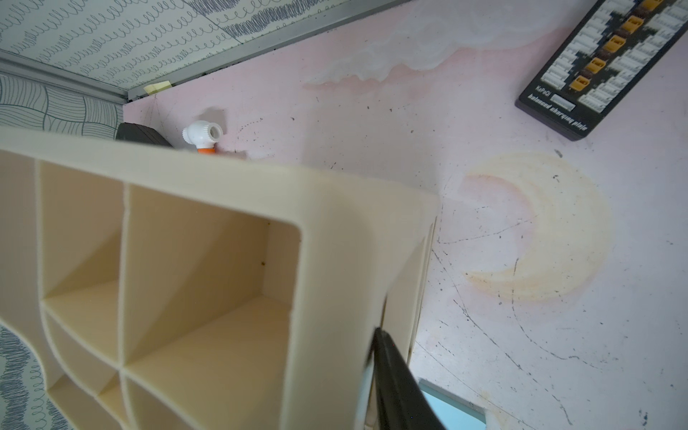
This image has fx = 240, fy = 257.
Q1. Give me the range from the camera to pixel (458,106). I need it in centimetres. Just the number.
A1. 27.8

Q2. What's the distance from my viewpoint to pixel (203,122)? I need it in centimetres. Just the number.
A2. 40.2

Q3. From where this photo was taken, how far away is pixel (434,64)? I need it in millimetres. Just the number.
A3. 286

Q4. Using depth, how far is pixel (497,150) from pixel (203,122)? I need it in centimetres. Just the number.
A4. 43.1

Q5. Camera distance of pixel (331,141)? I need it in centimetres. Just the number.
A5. 34.5

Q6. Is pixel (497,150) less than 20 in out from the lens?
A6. yes

